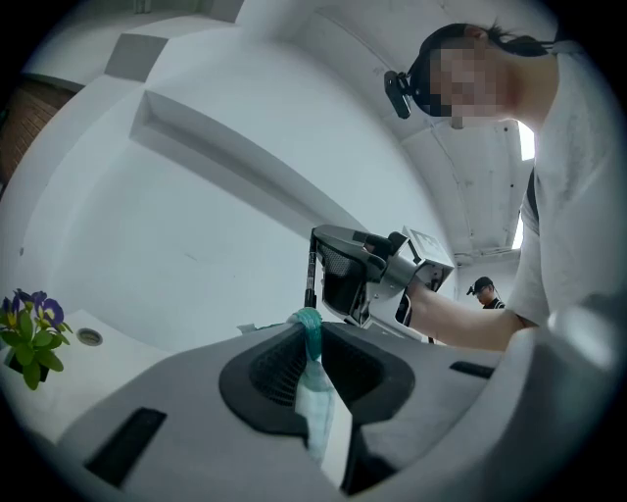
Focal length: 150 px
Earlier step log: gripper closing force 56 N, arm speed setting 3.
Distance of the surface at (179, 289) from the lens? 399mm
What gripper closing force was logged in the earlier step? The logged gripper closing force was 56 N.
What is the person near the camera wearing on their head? A dark head-mounted device
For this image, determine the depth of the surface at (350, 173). 731mm
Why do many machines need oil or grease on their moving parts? Lubrication reduces friction and wear between parts that rub together.
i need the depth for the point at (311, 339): 99mm
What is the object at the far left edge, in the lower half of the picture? A plant with purple flowers
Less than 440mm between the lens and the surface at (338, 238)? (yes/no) yes
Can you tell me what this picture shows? A fisheye view of a white room where a person in a white top with a blurred face reaches toward a handheld device, with a teal and white strip of material at the gripper, a flowering plant to the left and another person in the background.
